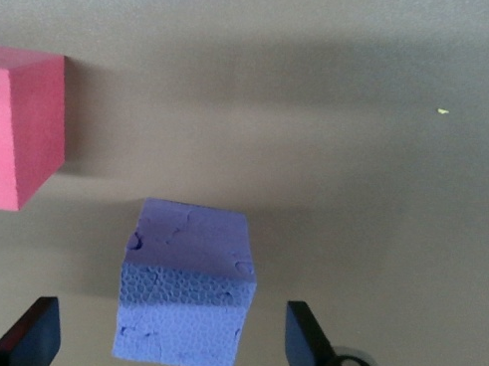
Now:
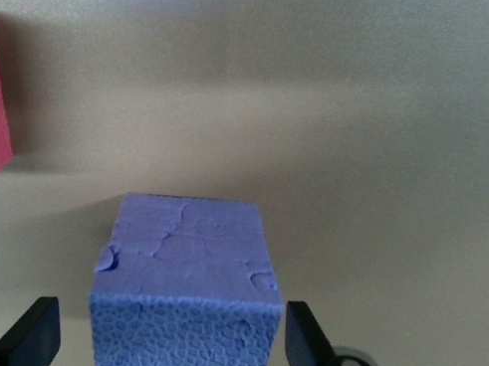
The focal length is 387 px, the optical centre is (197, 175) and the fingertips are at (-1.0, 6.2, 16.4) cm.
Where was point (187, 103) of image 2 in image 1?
[200, 131]
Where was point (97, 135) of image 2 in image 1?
[129, 152]
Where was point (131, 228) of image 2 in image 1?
[151, 222]
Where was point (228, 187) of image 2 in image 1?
[225, 200]
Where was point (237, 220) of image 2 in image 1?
[229, 225]
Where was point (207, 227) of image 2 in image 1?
[206, 227]
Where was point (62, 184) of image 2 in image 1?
[99, 186]
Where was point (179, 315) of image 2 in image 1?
[183, 284]
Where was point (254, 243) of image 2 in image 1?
[240, 242]
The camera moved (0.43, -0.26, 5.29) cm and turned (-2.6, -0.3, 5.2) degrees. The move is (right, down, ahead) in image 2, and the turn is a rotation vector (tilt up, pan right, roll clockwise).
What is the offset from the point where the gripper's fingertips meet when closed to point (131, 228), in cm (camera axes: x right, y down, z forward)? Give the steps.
Same point in image 1: (151, 222)
Lens distortion: small
Corrected for the turn = (151, 222) rotated by (2.6, 0.3, -5.2) degrees = (157, 208)
Parallax in x = 157 − 131 = 26 px
Pixels from centre = 157 − 197 = -40 px
Depth = (focal length × move right − pixels from centre × move ahead) / parallax = (387 × 0.43 − (-40) × 5.29) / 26 = (166.41 − (-211.6)) / 26 = 378.01 / 26 = 14.5 cm
Right of the camera = (x − centre x) × depth / focal length = (131 − 197) × 14.5 / 387 = -2.5 cm
Down from the camera = (y − centre y) × depth / focal length = (228 − 175) × 14.5 / 387 = 2.0 cm
From the fingertips = (right, down, depth) − fingertips = (-2.5, 2.0, 14.5) − (-1.0, 6.2, 16.4) = (-1.5, -4.2, -1.9) cm
Between the fingers? no
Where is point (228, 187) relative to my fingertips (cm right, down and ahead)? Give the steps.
Same point in image 1: (225, 200)
Lens distortion: small
Corrected for the turn = (225, 200) rotated by (2.6, 0.3, -5.2) degrees = (228, 180)
Parallax in y = 180 − 187 = -7 px, too small to triangulate
Depth by eye ≈ 17.0 cm
Right of the camera = (x − centre x) × depth / focal length = (228 − 197) × 17.0 / 387 = 1.4 cm
Down from the camera = (y − centre y) × depth / focal length = (187 − 175) × 17.0 / 387 = 0.5 cm
From the fingertips = (right, down, depth) − fingertips = (1.4, 0.5, 17.0) − (-1.0, 6.2, 16.4) = (2.4, -5.7, 0.6) cm
Between the fingers? no
